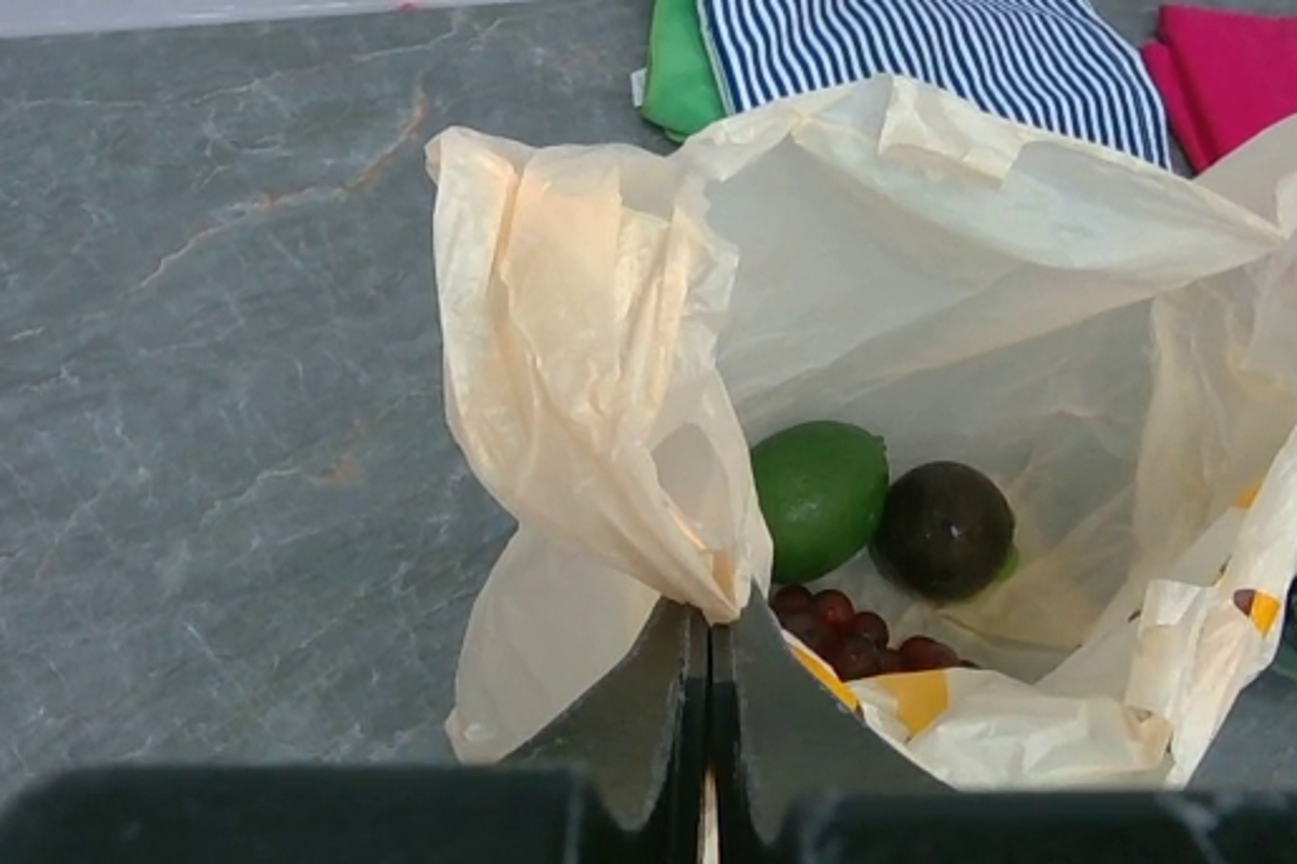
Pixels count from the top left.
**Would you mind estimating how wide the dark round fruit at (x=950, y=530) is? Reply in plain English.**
The width of the dark round fruit at (x=950, y=530) is 6 cm.

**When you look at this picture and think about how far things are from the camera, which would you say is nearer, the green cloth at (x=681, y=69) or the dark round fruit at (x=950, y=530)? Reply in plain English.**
Out of the green cloth at (x=681, y=69) and the dark round fruit at (x=950, y=530), closest to the camera is the dark round fruit.

